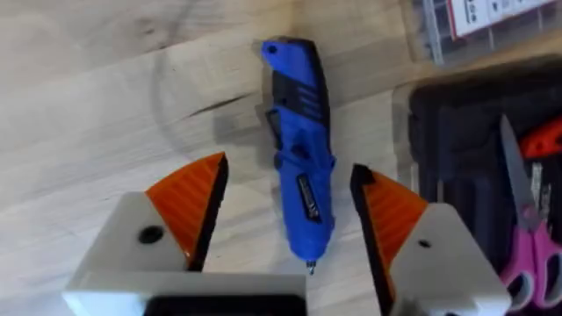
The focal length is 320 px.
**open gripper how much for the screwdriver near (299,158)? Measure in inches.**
I'd put it at 2.0 inches.

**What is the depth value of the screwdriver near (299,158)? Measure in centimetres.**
The screwdriver near (299,158) sits about 27.2 centimetres away.

